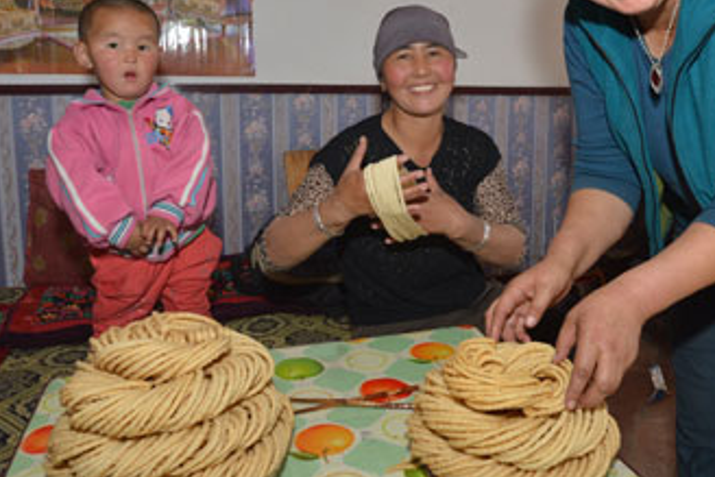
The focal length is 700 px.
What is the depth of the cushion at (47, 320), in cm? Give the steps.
Opposite edges: (8, 317), (92, 317)
Actual span ≈ 29.6 cm
Span in the image = 92 - 8 = 84 px
Depth = focal length * actual span / span in the image = 700 * 29.6 / 84 = 246.7 cm
